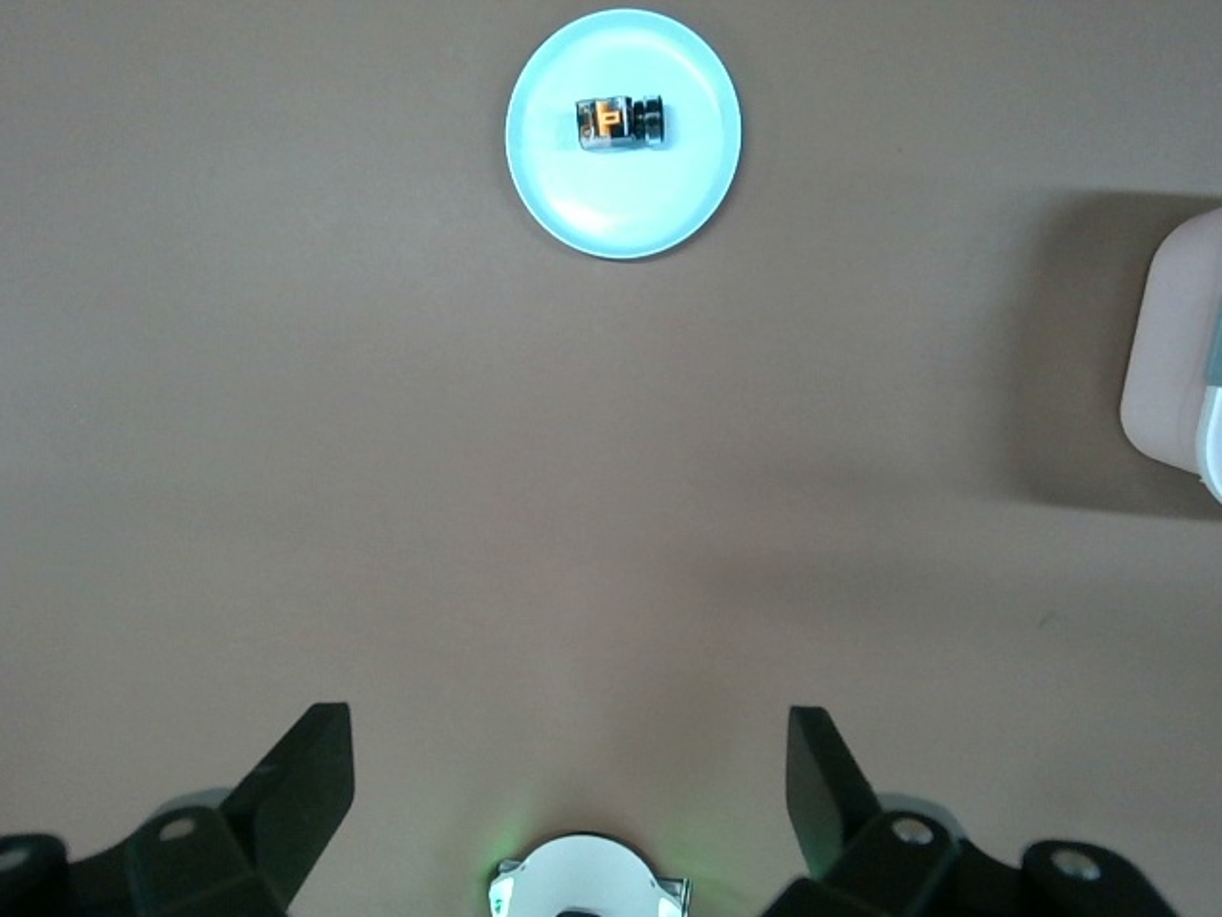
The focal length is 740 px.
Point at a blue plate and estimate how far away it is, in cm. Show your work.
Location: (617, 201)
Opposite edges: (506, 134), (739, 134)
Span in pixels = 739 - 506 = 233 px
True span ≈ 18.4 cm
Distance = focal length · true span / span in pixels = 740 · 18.4 / 233 = 58.4 cm
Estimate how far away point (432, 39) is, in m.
0.590
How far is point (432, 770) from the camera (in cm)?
71.6
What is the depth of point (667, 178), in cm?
59.4
